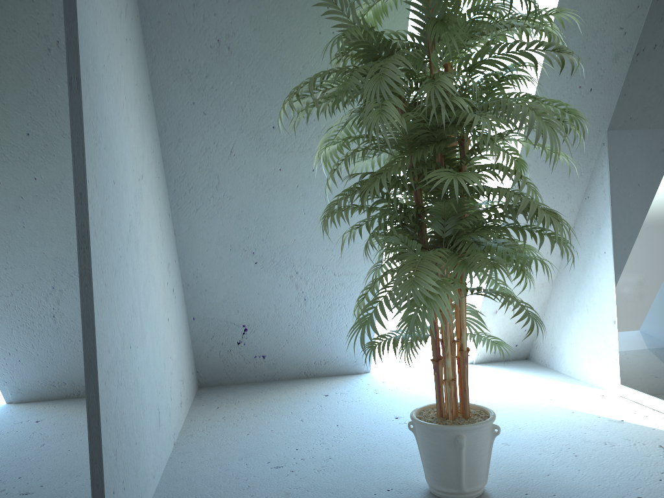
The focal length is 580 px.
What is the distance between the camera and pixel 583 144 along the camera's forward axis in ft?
9.77

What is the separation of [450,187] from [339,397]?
5.78 feet

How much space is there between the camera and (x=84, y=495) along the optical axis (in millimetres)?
1338

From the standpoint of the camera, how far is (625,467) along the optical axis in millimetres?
2063

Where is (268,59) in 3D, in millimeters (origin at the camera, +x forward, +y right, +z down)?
(2492, -277, -822)

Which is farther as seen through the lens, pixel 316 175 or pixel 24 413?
pixel 316 175

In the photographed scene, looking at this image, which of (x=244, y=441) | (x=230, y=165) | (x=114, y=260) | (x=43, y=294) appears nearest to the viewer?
(x=43, y=294)

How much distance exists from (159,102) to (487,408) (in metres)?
1.85

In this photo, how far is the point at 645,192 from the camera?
2.68 metres

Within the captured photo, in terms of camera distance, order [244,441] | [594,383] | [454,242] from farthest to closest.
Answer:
[594,383] → [244,441] → [454,242]

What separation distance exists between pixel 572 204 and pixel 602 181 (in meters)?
0.24

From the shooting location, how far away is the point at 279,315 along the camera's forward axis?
3.40m

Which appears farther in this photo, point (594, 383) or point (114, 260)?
point (594, 383)

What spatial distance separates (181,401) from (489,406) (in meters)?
1.55

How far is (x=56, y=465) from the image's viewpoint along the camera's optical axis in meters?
1.17

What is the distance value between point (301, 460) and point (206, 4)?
188 cm

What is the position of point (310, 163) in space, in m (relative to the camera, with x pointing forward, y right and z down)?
(2.82, -0.11, -0.42)

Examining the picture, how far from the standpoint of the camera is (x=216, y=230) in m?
2.98

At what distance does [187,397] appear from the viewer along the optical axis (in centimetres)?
310

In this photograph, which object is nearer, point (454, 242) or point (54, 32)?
point (54, 32)

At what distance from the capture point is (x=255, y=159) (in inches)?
109

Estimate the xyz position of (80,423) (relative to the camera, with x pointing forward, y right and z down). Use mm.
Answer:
(1336, -585, 405)

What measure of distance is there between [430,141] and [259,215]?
1300 mm
